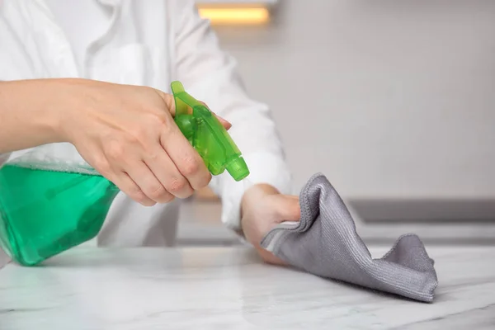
width of the green spray nozzle (cm) ... 3.3
the green spray nozzle depth value (cm) ... 94.1
depth to the folded cloth at <348, 249> (cm) ... 97.5
